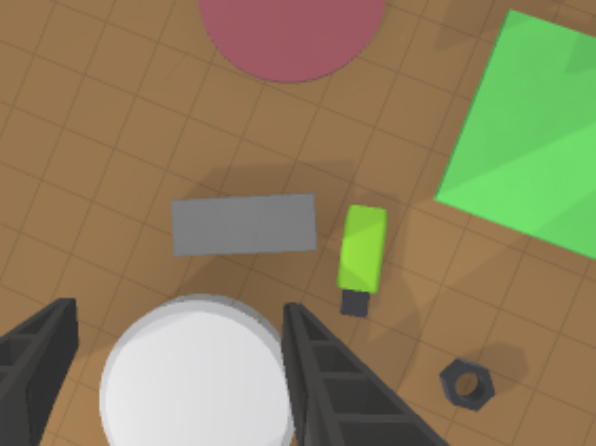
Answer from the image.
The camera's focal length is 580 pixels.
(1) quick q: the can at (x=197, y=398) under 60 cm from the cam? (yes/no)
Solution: yes
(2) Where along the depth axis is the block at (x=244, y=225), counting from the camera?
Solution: The distance between the lens and the block at (x=244, y=225) is 25.9 cm.
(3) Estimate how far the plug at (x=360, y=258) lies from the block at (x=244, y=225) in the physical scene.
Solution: distance from the block at (x=244, y=225) to the plug at (x=360, y=258) is roughly 5.5 cm
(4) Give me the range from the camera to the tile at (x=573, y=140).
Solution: The tile at (x=573, y=140) is at a depth of 27.8 cm.
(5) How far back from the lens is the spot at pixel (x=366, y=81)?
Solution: The spot at pixel (x=366, y=81) sits 28.0 cm from the camera.
